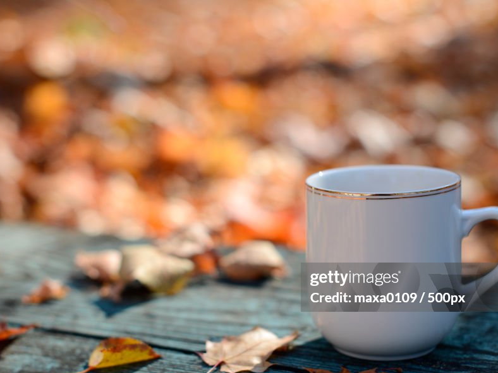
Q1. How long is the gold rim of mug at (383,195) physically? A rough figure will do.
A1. 0.08 m

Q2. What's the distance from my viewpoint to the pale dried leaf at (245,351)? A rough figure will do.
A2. 0.48 m

